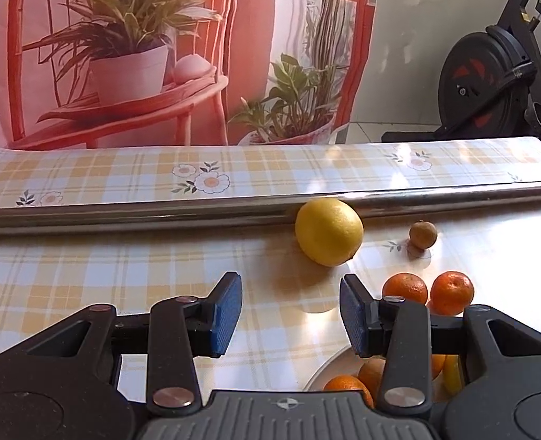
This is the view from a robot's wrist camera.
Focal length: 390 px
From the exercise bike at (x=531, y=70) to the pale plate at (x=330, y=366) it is 116.4cm.
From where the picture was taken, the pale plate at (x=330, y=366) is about 24.3cm away.
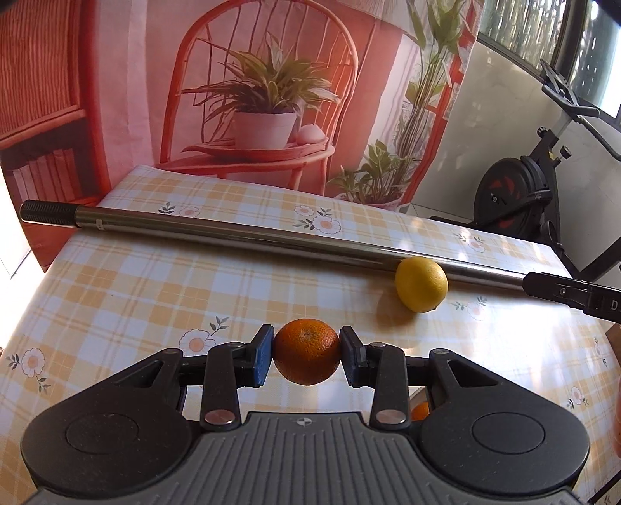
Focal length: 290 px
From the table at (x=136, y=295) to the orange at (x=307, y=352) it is 20.4cm.
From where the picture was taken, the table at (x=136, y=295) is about 24.6cm away.
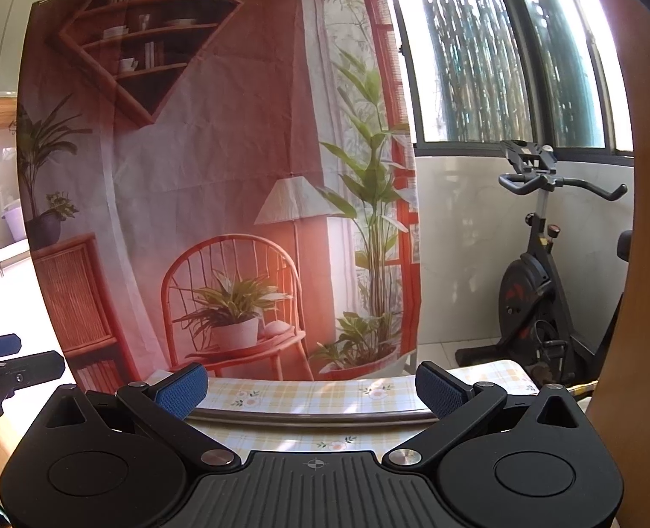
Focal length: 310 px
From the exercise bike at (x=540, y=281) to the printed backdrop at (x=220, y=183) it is 116.9cm.
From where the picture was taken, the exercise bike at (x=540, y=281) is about 103.5cm away.
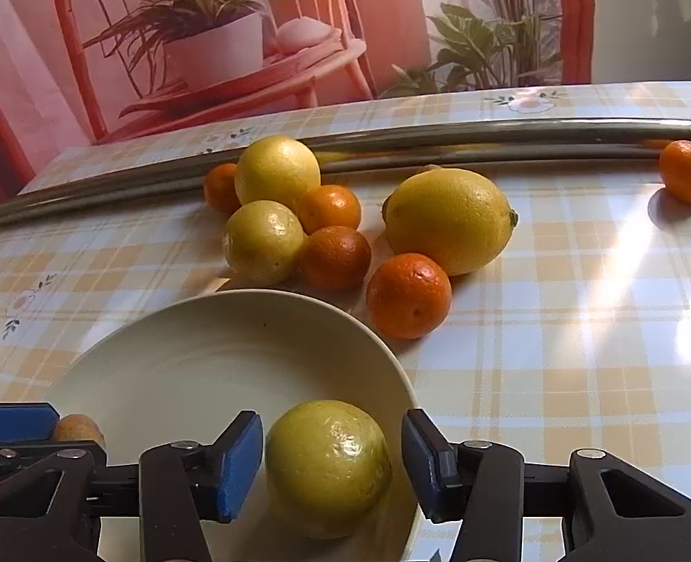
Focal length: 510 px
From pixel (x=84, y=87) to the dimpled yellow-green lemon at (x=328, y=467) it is 69.1cm.
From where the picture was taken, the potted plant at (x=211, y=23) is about 63.6cm away.
